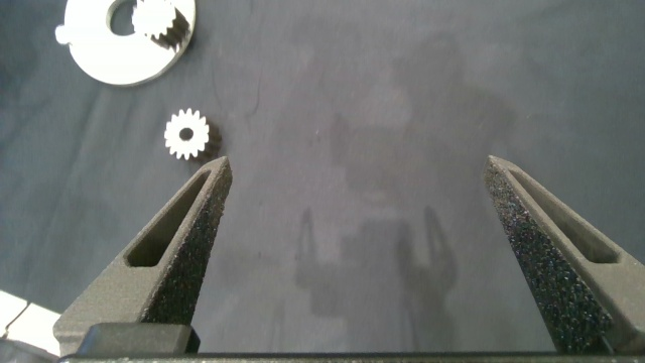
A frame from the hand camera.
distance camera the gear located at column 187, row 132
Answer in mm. About 291 mm.
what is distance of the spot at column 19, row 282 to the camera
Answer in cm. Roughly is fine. Depth: 32 cm.
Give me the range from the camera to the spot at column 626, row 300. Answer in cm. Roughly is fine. Approximately 7 cm.
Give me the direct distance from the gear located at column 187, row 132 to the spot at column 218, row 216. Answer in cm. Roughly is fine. I'd say 20 cm.
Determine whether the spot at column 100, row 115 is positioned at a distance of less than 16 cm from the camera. no
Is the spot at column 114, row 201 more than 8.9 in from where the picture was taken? yes
